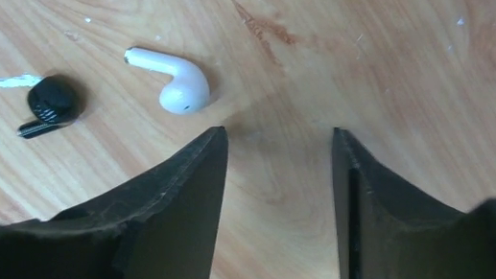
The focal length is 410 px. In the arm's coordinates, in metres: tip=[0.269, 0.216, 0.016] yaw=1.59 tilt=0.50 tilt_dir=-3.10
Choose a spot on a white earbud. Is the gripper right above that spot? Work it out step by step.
White earbud: at (185, 94)
Where the gripper would land: (274, 134)
Gap right in the picture ≈ -0.030 m
Gap up in the picture ≈ 0.018 m
Picture right, in the arm's axes = (cos(yaw), sin(yaw)) = (cos(1.59), sin(1.59)) = (-0.019, 1.000)
Picture up, in the arm's axes = (-sin(yaw), cos(yaw)) = (-1.000, -0.019)
Move = gap right × picture right + gap up × picture up = -0.030 × (-0.019, 1.000) + 0.018 × (-1.000, -0.019) = (-0.017, -0.030) m
New position = tip + move = (0.269, 0.216) + (-0.017, -0.030) = (0.252, 0.186) m
Length of the move = √((-0.017)² + (-0.030)²) = 0.034 m
Lined up (within 0.02 m)? 0.034 ≥ 0.02, so no
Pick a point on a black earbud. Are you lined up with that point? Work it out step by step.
Black earbud: at (53, 99)
Where the gripper would land: (274, 134)
Gap right in the picture ≈ -0.077 m
Gap up in the picture ≈ 0.017 m
Picture right, in the arm's axes = (cos(yaw), sin(yaw)) = (cos(1.59), sin(1.59)) = (-0.019, 1.000)
Picture up, in the arm's axes = (-sin(yaw), cos(yaw)) = (-1.000, -0.019)
Move = gap right × picture right + gap up × picture up = -0.077 × (-0.019, 1.000) + 0.017 × (-1.000, -0.019) = (-0.016, -0.077) m
New position = tip + move = (0.269, 0.216) + (-0.016, -0.077) = (0.253, 0.139) m
Length of the move = √((-0.016)² + (-0.077)²) = 0.079 m
Lined up (within 0.02 m)? 0.079 ≥ 0.02, so no
